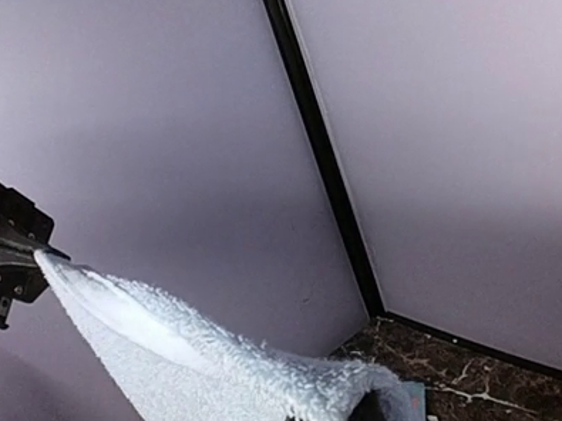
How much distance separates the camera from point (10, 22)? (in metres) 0.672 m or so.
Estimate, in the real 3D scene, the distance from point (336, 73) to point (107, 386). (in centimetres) About 71.2 cm apart.
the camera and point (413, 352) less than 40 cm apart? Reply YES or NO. NO
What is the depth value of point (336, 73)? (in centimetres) About 87.1 cm from the camera.
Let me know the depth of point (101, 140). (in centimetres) I'd say 77.7 cm.
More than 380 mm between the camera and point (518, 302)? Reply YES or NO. YES
